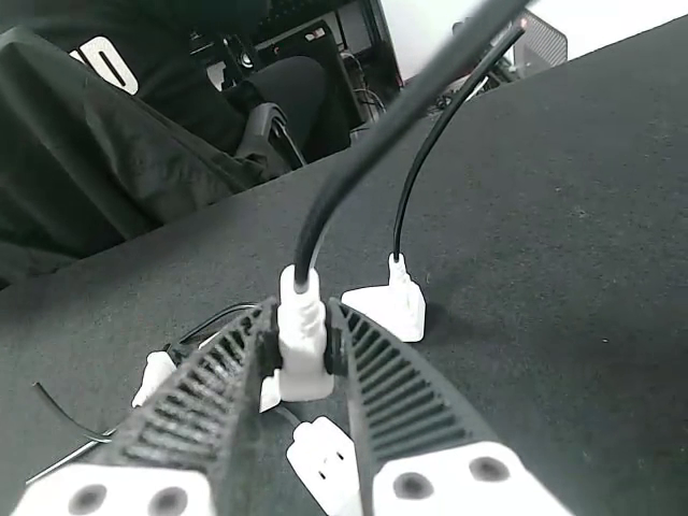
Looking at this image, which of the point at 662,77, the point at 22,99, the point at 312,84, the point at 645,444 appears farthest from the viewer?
the point at 312,84

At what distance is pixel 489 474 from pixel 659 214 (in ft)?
0.813

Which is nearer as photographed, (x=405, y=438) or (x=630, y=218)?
(x=405, y=438)

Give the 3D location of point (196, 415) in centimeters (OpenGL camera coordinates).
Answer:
(-2.7, -3.1, -9.3)

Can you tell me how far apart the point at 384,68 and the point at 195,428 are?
1.714 m

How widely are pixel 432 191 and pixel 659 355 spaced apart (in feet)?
0.576

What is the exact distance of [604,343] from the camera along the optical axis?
0.236 meters

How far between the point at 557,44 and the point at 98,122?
36.67 inches

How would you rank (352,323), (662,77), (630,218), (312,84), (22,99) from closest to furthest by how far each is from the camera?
(352,323) → (630,218) → (662,77) → (22,99) → (312,84)

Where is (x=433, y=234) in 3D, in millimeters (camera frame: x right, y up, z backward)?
(64, 11, -325)

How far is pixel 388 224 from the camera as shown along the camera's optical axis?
1.145ft

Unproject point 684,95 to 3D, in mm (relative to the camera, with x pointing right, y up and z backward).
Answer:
(223, 101, -314)

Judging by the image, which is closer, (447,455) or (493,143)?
(447,455)

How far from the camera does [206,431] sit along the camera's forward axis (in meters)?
0.090

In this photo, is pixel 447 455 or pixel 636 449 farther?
pixel 636 449

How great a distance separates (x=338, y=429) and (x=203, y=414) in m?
0.166

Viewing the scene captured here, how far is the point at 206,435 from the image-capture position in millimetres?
89

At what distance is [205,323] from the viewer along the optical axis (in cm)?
35.5

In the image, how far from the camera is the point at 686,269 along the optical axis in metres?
0.243

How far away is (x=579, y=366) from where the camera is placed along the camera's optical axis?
234mm

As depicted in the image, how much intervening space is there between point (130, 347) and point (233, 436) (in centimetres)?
32.3

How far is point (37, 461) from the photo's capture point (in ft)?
1.119

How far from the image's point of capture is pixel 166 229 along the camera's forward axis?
1.510ft
